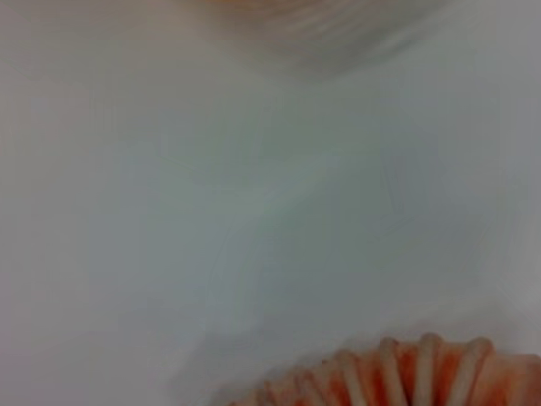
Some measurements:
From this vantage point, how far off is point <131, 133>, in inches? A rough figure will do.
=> I'd estimate 9 inches.
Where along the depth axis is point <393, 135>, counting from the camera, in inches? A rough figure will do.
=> 9 inches, roughly.
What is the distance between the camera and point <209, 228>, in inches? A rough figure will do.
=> Somewhere near 8 inches.
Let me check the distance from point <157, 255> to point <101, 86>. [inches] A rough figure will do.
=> ~3 inches
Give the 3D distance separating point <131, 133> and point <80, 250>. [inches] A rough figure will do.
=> My estimate is 2 inches.
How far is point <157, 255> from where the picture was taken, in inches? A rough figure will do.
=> I'd estimate 8 inches.
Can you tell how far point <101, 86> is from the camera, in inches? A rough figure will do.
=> About 9 inches from the camera.
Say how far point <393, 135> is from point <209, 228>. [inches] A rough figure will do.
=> Estimated: 3 inches.
